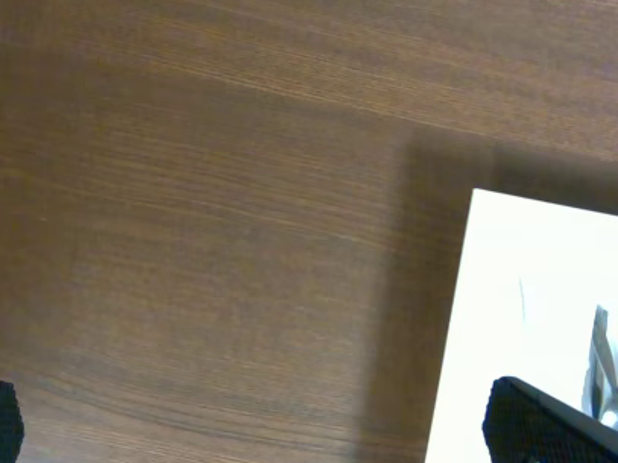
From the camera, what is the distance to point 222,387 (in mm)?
371

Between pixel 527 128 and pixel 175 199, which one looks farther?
pixel 527 128

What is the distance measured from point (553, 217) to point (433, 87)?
133 mm

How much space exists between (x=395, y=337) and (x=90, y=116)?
0.962ft

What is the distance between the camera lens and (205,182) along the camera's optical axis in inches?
14.85

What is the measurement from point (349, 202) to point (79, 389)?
25.2 centimetres

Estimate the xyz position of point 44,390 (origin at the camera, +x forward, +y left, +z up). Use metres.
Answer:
(0.356, 0.202, -0.122)

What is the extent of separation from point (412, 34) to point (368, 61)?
0.042 metres

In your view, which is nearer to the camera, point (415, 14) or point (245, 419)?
point (245, 419)

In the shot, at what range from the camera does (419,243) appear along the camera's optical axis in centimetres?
39.3

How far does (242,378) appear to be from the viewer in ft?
1.224

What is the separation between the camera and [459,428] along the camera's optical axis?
389 millimetres

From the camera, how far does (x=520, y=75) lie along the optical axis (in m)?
0.409

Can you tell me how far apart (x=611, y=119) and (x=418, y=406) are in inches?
10.76

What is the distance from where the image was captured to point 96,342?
0.362m

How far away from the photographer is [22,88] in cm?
36.5

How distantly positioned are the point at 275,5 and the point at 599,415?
1.328 feet

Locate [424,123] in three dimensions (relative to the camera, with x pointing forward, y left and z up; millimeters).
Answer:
(398, -89, 85)

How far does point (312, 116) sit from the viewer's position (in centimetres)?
38.9

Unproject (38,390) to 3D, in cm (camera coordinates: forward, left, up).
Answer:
(35.6, 20.7, -12.2)
